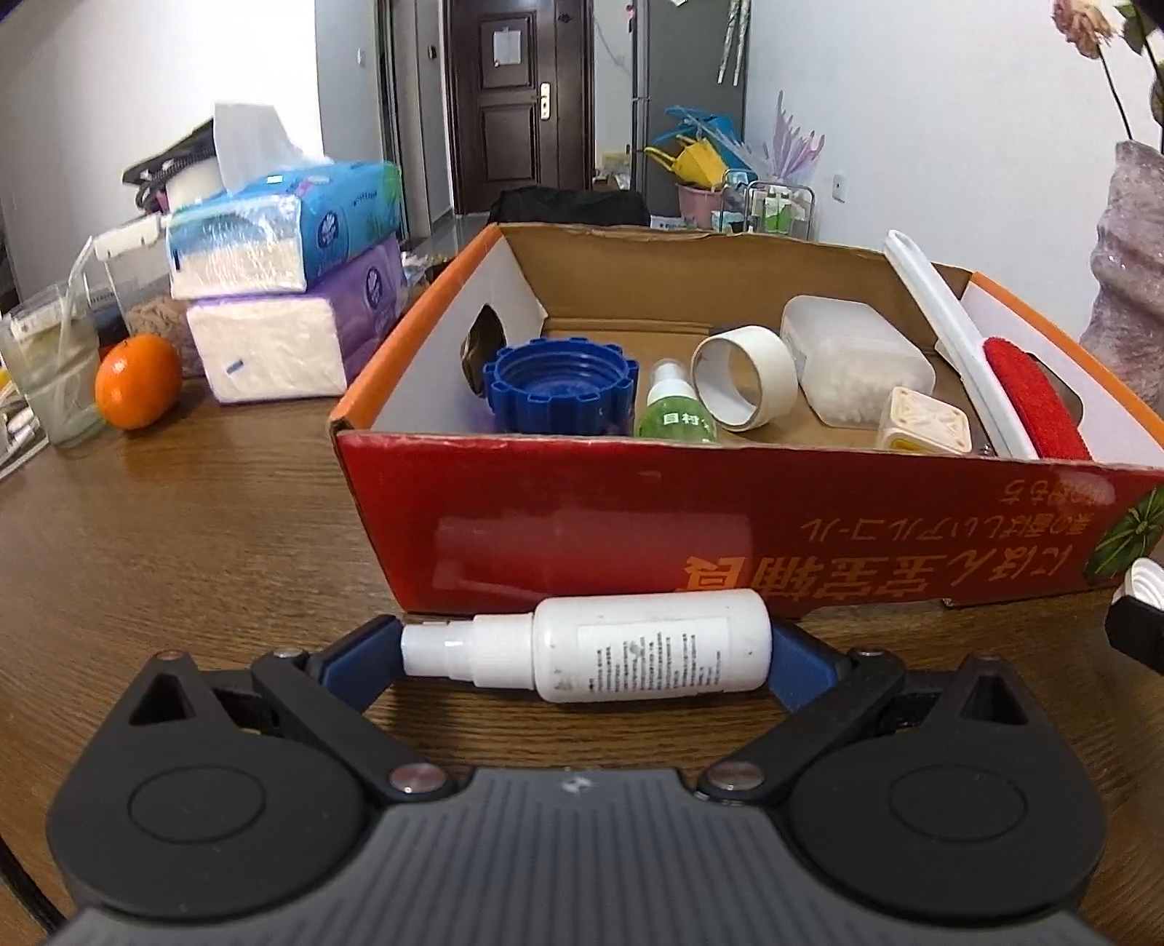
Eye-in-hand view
How far off is the brush from whoever took this picture in centimetres?
Roughly 18.9 cm.
how far between the green bottle near column 674, row 411 and the counter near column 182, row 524
In centimetres, please.
Roughly 22.2 cm.
Which of the two, the counter or the white spray bottle near column 619, row 646, is further from the camera?
The counter.
